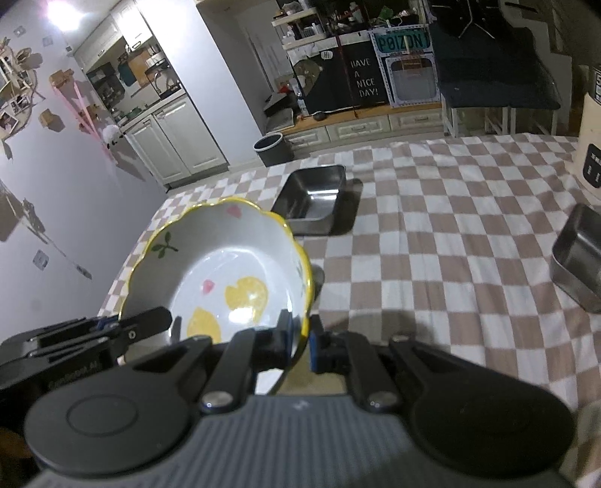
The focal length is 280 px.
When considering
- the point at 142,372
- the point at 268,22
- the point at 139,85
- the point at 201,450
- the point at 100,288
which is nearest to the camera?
the point at 201,450

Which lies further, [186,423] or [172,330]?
[172,330]

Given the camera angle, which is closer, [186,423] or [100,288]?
[186,423]

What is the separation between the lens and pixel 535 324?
0.720 feet

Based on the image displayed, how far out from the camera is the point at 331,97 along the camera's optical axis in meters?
1.847

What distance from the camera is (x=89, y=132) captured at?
830 mm

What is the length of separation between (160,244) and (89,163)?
107.4cm

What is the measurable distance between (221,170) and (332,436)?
271.5cm

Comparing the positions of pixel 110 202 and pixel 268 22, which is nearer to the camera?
pixel 110 202

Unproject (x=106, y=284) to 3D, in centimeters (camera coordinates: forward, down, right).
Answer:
(93.0, 11.7, -78.0)

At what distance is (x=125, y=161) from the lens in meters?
1.040

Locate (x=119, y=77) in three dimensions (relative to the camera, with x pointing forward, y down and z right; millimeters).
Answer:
(2194, -2017, -2051)

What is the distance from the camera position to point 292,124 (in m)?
2.072

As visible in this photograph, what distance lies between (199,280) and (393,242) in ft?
0.874

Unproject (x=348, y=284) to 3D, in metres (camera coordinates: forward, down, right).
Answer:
(0.350, 0.036, 0.061)

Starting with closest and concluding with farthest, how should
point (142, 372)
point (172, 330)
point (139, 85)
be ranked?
point (142, 372), point (172, 330), point (139, 85)

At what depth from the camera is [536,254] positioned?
26.6 cm

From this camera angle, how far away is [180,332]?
176 millimetres

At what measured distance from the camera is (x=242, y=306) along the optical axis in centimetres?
17.1

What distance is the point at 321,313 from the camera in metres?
0.336

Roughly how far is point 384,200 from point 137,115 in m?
2.748

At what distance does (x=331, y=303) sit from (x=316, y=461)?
0.304 m

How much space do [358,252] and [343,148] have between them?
1.843 meters
